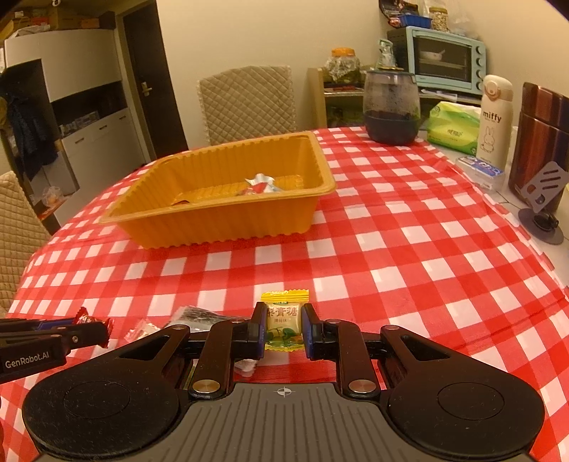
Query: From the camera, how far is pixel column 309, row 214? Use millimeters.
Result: The camera is 272 millimeters from pixel column 309, row 214.
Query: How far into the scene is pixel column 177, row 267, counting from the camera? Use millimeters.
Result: I'd estimate 280 millimeters.
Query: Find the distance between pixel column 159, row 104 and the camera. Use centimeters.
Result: Close to 258.0 centimeters.
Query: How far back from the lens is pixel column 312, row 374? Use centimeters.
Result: About 17.0 centimeters.
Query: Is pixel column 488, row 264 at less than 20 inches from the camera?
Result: Yes
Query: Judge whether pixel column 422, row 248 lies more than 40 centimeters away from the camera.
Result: No
